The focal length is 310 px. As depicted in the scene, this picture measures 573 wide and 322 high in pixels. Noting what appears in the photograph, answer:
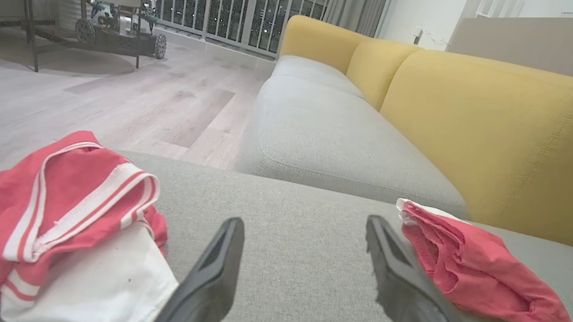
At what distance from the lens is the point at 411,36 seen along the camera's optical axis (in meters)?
2.459

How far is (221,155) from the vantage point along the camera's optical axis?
4.656ft

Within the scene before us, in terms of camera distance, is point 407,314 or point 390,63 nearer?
point 407,314

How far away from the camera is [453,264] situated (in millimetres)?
289

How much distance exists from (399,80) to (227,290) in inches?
65.93

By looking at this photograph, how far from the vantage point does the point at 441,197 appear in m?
0.727

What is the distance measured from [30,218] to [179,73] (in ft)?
8.564

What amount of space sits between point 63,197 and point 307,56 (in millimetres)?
2882

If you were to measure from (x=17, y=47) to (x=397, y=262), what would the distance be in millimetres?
2782

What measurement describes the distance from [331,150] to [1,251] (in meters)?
0.625

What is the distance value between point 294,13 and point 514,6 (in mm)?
2583

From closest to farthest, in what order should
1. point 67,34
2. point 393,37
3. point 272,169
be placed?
point 272,169 < point 67,34 < point 393,37

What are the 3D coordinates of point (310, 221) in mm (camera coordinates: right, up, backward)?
(31, -78, -389)

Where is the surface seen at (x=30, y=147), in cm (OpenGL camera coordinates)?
(-88.5, 4.8, -110.3)

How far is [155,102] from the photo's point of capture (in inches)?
72.86

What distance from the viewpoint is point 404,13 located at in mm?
2769

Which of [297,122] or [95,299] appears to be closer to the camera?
[95,299]

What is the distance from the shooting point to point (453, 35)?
6.032ft

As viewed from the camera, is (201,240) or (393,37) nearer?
(201,240)

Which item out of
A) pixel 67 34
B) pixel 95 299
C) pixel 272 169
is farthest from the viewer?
pixel 67 34

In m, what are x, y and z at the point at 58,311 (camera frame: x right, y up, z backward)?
(-0.142, -0.094, -0.186)

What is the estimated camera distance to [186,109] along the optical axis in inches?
73.62

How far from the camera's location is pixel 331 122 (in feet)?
3.078
